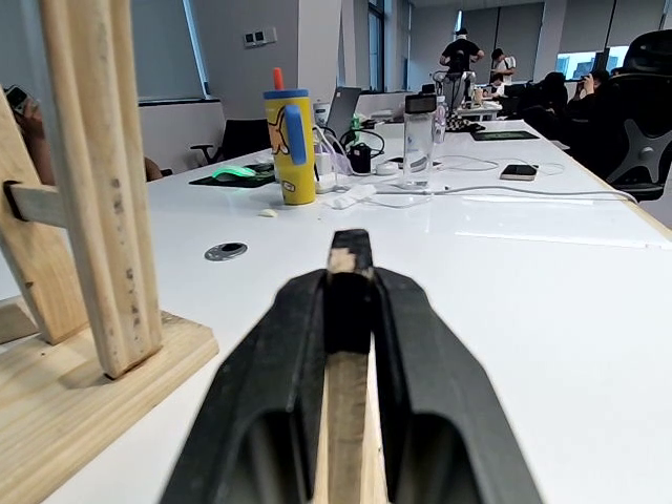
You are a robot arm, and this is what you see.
> Could you tell me how far apart the spot at pixel <38, 278> and the spot at pixel <281, 205> really are in centimetres? Format: JSON
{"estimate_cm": 46.0}
> Between the spot at pixel <383, 286> and the spot at pixel <134, 97>, what's the distance in centimetres? Format: JSON
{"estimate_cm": 16.1}
> Checking: how far is the spot at pixel <123, 65> from the spot at pixel <520, 265> in centimetres? Format: JSON
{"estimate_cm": 39.0}
> I want to know how far the spot at pixel <281, 205> is from the camera. [centimetres] Format: JSON
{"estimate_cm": 66.4}
> How far back from the lens is the spot at pixel <38, 278> in centimetres? Format: JSON
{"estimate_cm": 23.8}
